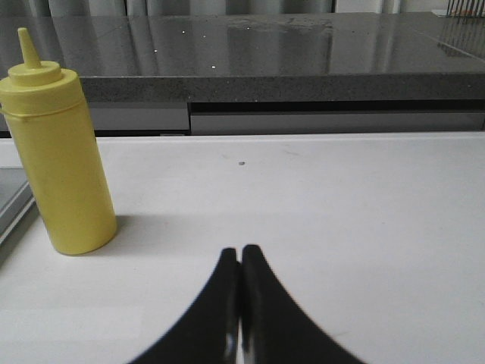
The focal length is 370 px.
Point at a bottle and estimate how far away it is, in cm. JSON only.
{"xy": [58, 155], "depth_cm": 30.1}
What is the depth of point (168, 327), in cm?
28.7
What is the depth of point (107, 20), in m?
0.994
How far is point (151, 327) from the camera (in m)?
0.287
